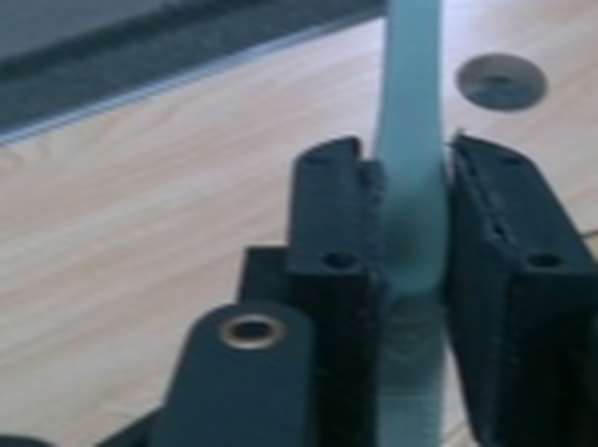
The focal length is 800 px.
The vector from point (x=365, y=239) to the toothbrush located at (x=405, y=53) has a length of 2.7 cm.
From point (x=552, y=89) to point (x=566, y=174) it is 6.3 cm.
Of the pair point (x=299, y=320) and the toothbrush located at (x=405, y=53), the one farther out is the toothbrush located at (x=405, y=53).
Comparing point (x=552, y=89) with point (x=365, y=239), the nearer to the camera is point (x=365, y=239).
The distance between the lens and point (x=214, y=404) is 6.3 cm.
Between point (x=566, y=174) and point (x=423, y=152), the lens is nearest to point (x=423, y=152).
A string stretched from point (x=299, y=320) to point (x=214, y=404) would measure 1.4 cm.
